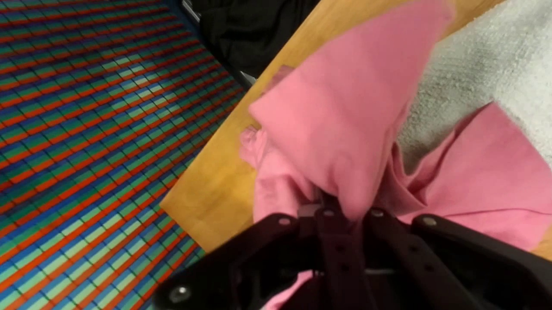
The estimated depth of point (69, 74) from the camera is 932 mm.
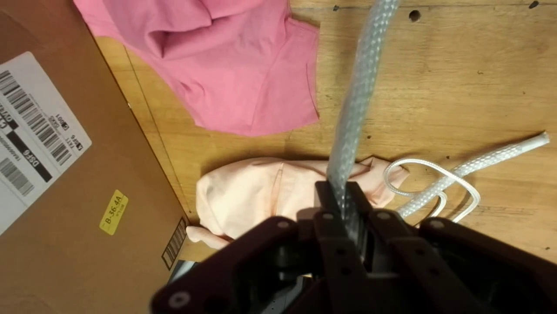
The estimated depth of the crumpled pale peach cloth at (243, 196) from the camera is 402 mm.
